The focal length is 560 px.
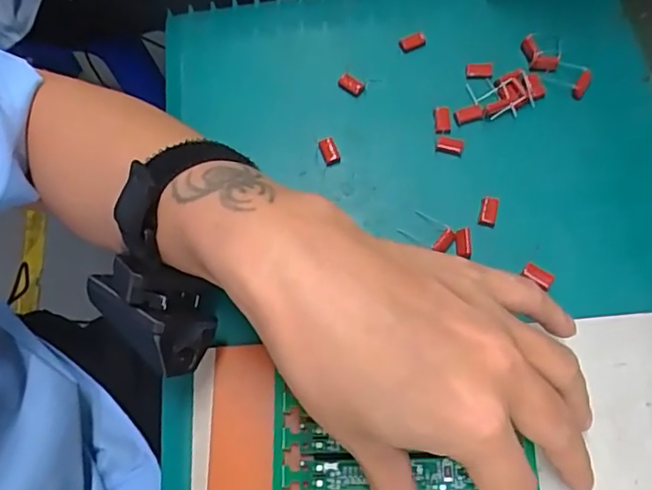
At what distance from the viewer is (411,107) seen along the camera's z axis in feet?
1.14

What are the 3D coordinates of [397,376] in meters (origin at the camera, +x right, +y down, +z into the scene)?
(0.024, 0.045, 0.191)

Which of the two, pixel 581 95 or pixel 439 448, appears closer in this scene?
pixel 439 448

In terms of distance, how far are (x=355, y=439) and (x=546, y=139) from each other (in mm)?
218

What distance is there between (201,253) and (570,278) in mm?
200

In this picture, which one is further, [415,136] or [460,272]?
[415,136]

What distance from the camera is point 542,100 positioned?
342 millimetres

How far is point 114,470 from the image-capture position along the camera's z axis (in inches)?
17.50

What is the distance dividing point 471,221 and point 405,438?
0.15 m

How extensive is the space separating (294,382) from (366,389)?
0.03 meters

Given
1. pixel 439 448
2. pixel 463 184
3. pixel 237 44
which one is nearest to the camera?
pixel 439 448

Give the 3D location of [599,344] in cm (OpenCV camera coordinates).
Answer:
(14.0, 5.1, 28.9)

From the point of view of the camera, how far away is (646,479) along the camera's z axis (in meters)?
0.27

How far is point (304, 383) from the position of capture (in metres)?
0.20

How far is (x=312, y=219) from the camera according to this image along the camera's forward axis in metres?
0.21

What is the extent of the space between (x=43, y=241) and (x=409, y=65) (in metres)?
1.00

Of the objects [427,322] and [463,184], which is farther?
[463,184]

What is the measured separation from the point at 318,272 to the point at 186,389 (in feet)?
0.46

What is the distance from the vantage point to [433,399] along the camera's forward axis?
0.19 m

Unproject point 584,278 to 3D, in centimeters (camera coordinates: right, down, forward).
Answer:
(13.8, 1.8, 30.1)

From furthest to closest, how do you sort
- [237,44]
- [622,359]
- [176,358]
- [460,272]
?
[237,44] > [622,359] > [176,358] > [460,272]

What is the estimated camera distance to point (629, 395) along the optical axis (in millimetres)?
281

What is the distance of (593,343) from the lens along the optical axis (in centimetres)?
28.9
